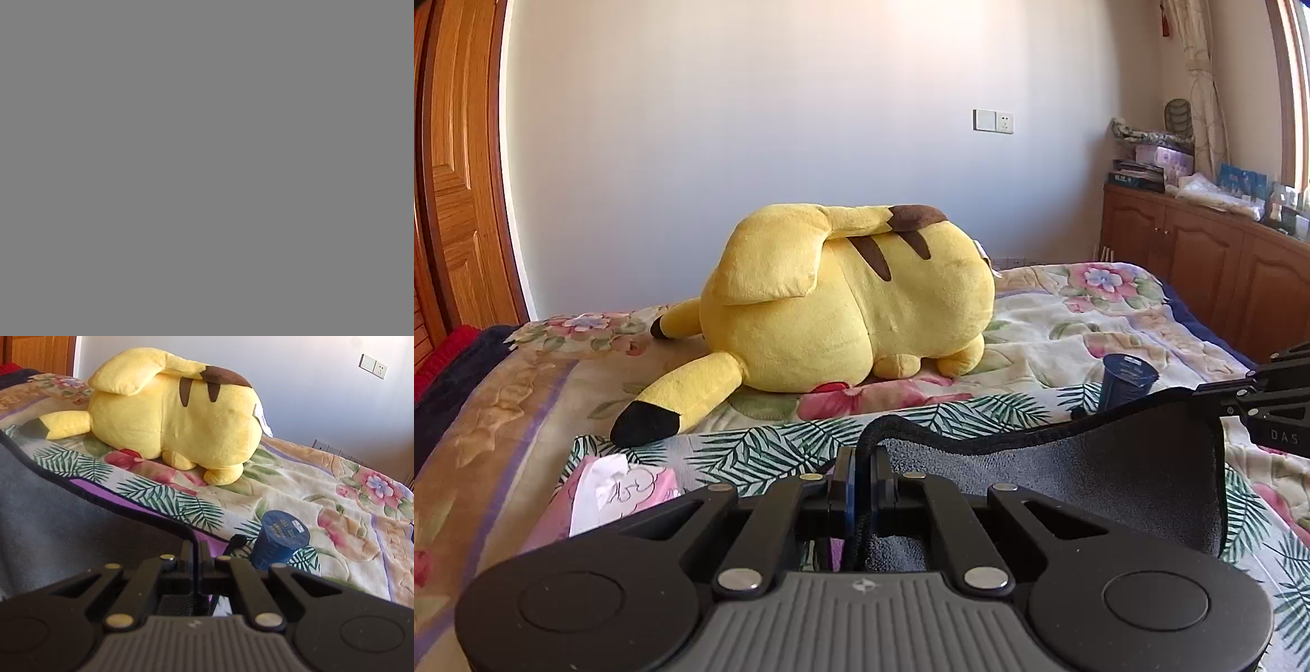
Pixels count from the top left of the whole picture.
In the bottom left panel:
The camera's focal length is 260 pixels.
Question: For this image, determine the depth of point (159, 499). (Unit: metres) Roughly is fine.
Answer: 0.38 metres

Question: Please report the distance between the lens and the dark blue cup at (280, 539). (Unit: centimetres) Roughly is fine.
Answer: 28 centimetres

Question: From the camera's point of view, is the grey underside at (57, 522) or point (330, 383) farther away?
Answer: point (330, 383)

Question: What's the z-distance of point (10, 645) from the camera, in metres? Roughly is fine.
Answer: 0.04 metres

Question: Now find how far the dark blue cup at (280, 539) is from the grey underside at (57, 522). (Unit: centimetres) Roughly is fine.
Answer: 23 centimetres

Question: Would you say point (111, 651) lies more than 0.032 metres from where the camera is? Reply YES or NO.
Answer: YES

